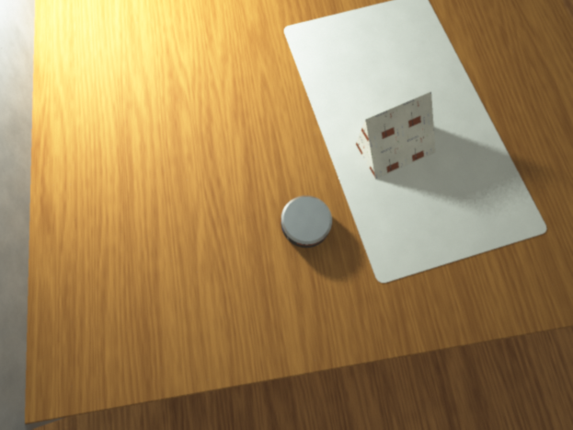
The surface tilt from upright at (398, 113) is 40 deg.
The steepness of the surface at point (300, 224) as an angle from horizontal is 0 deg.
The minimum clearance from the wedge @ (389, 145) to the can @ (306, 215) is 11.0 cm.
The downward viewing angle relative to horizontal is 73 deg.
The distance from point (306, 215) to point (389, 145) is 19.2 cm.
